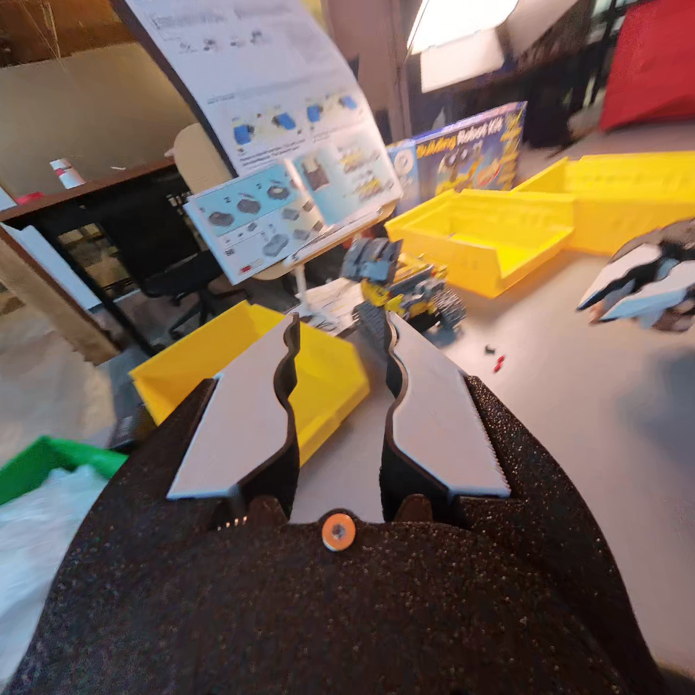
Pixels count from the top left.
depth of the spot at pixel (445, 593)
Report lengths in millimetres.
45mm

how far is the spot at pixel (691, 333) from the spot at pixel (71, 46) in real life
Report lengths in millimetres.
5374mm

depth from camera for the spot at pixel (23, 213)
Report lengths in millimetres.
1099mm

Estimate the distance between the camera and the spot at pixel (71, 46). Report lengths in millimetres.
3097mm

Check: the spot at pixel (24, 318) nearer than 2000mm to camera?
Nope

